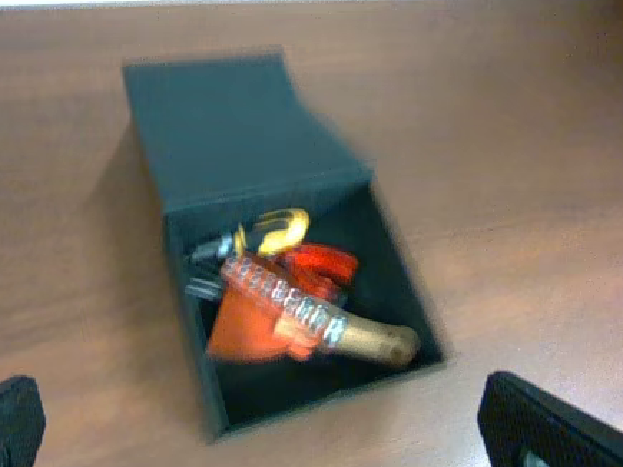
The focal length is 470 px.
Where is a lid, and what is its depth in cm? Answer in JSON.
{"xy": [237, 142], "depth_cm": 48.3}
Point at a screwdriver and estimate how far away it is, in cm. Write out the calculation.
Position in the image: (278, 231)
Endpoints: (199, 262), (308, 218)
Size in the image = sqrt((308 - 199)^2 + (262 - 218)^2) = 118 px
Actual size ≈ 11.3 cm
Distance from the camera = focal length * actual size / size in the image = 470 * 11.3 / 118 = 45.0 cm
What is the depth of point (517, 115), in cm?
64.0
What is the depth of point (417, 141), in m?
0.583
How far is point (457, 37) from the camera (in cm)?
69.0
